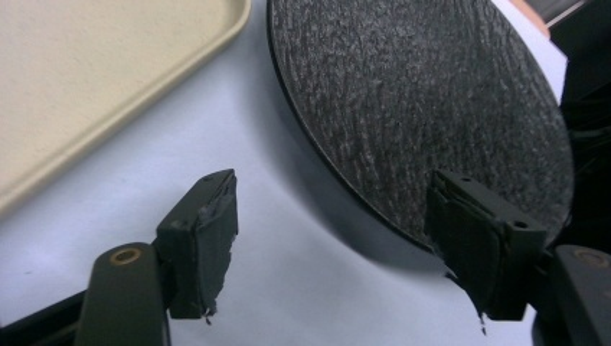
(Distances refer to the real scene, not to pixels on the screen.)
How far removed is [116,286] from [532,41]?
14.55 inches

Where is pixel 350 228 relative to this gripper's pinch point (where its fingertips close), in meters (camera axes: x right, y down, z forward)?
(0.012, 0.019, 0.029)

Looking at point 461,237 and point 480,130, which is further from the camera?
point 480,130

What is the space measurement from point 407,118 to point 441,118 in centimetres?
2.8

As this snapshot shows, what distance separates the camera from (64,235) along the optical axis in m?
0.096

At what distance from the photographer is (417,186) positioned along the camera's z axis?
15.0 cm

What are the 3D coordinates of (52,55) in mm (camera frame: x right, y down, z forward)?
(-91, -42, 112)

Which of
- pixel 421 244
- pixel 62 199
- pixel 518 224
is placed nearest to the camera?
pixel 518 224

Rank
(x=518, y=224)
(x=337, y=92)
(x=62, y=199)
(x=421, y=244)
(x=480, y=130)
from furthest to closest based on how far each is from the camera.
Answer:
1. (x=480, y=130)
2. (x=337, y=92)
3. (x=421, y=244)
4. (x=62, y=199)
5. (x=518, y=224)

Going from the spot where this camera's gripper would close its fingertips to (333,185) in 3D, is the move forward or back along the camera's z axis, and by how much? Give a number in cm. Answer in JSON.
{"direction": "forward", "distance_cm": 3.3}

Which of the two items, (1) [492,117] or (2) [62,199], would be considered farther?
(1) [492,117]

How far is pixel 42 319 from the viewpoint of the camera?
0.053 meters

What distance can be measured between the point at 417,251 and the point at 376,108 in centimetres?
7.4

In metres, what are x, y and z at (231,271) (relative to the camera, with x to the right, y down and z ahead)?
(-0.027, 0.036, 0.114)

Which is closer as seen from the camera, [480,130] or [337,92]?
[337,92]

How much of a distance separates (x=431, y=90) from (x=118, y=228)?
174mm

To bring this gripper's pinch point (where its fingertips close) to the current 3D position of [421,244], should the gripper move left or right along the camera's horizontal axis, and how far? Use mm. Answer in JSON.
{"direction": "right", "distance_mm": 39}

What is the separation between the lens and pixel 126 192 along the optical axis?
0.107m

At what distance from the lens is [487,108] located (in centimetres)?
20.4

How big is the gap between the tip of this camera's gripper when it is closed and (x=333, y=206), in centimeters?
3.0

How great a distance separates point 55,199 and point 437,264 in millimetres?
160

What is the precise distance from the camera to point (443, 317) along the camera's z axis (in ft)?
0.483

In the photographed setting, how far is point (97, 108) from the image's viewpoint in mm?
112

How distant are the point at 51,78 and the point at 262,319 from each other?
0.114m

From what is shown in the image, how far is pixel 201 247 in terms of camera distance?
0.068 metres

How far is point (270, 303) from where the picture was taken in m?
0.116

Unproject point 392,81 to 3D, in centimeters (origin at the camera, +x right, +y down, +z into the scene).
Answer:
(4.9, -5.1, 17.4)
